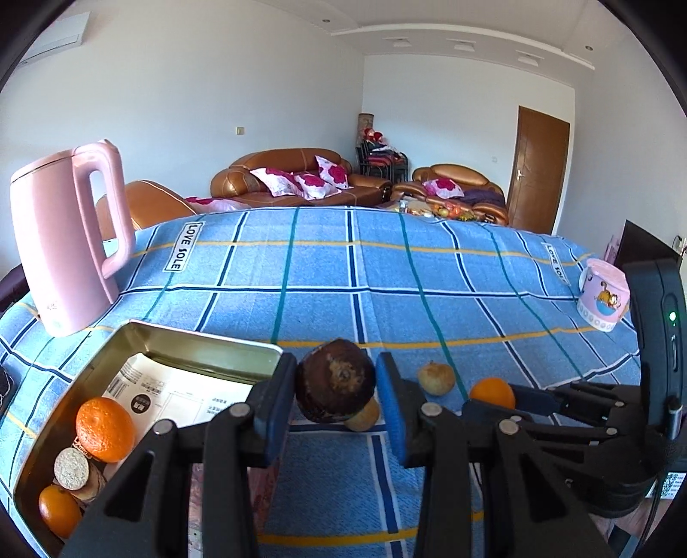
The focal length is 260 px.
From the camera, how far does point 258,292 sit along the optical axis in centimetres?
27.6

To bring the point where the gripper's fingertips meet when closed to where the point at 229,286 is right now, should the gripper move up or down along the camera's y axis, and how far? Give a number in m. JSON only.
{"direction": "up", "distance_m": 0.043}

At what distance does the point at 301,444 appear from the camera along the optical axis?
5.77 inches

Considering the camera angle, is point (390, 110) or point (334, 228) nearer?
point (334, 228)

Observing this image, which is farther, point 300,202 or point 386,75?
point 386,75

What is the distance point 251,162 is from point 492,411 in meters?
2.654

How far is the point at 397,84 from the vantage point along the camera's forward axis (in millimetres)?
3168

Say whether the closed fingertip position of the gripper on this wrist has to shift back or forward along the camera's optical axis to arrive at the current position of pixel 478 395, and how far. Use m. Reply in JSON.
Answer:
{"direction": "forward", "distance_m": 0.023}

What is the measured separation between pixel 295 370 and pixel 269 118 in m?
3.085

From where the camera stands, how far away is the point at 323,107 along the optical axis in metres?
2.968

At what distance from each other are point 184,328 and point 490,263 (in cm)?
40.2

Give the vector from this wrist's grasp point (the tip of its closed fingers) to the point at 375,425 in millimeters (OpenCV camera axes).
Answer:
(27, 55, 30)

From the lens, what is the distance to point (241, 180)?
2045 mm

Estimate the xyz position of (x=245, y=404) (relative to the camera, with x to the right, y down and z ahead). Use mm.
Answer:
(-30, 37, 78)

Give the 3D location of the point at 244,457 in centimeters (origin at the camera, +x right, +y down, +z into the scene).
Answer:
(-2.7, 4.8, 6.3)

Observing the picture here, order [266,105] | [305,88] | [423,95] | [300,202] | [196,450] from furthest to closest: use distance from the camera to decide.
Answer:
[423,95]
[305,88]
[266,105]
[300,202]
[196,450]

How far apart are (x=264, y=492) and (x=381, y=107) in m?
4.725

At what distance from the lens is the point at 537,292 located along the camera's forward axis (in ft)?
1.025

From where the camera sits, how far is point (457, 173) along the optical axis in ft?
10.211

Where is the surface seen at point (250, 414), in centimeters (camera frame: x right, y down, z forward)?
(-2.7, 3.9, 7.5)

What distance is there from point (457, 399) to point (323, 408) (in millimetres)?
128

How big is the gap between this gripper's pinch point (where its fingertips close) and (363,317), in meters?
0.127

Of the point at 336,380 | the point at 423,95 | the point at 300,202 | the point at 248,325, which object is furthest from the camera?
the point at 423,95

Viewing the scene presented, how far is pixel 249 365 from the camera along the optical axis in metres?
0.174

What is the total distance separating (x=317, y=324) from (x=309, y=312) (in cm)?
1.9

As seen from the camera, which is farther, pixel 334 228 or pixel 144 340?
pixel 334 228

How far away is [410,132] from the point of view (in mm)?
3472
